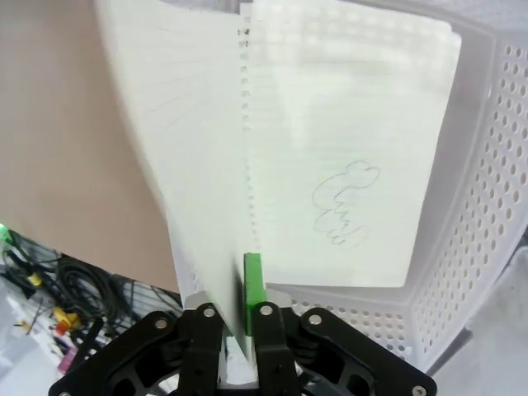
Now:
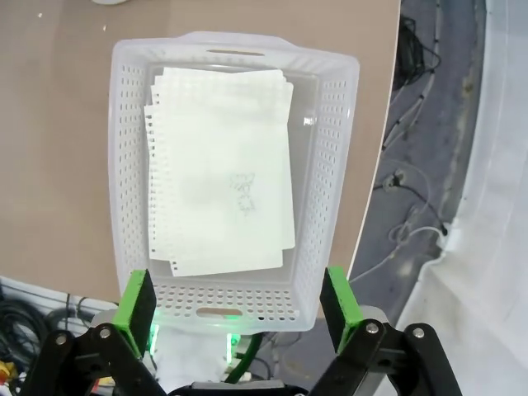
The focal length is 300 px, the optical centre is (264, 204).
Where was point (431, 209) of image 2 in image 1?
out of view
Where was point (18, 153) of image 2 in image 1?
[57, 116]
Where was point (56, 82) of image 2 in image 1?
[96, 21]
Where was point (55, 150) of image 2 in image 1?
[101, 112]
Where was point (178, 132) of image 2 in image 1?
[279, 92]
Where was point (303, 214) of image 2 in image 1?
[445, 229]
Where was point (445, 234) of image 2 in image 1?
out of view
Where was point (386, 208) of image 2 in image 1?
hidden
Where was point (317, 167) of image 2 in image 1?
[482, 171]
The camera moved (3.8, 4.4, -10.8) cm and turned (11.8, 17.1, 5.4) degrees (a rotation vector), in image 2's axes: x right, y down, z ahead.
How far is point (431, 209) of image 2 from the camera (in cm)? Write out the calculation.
In image 1: out of view, so can't triangulate
Depth: about 136.5 cm
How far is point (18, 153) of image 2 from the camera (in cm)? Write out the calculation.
In image 1: (57, 116)
Lens distortion: too large to triangulate
Depth: about 29.2 cm
